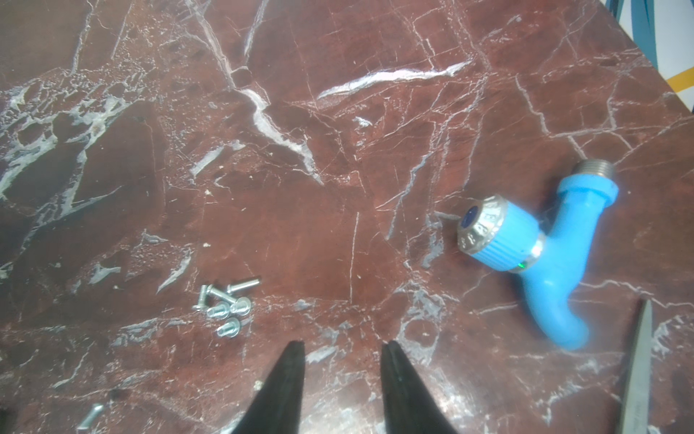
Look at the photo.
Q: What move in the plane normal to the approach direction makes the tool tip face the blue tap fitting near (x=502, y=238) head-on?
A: 8.9 cm to the right, 1.5 cm up.
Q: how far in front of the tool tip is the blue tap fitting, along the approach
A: Roughly 5.4 cm.
